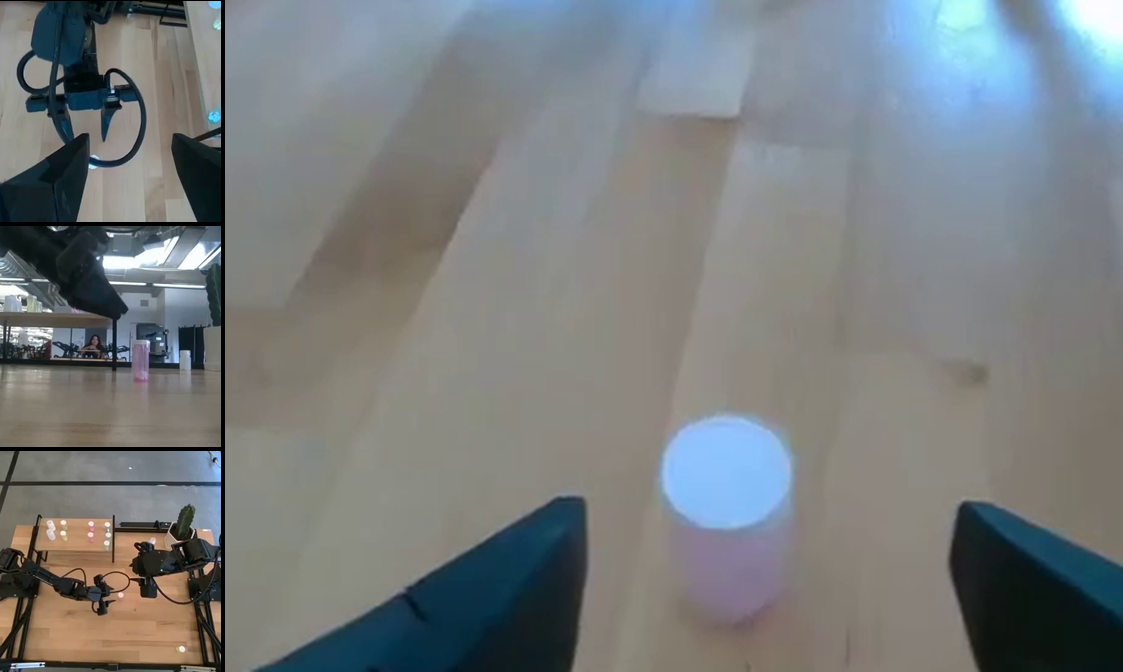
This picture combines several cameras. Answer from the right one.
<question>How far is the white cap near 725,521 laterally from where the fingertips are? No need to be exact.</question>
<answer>It comes to 5 mm left.</answer>
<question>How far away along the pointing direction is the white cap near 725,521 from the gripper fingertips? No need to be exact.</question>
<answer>That'd be 41 mm.</answer>
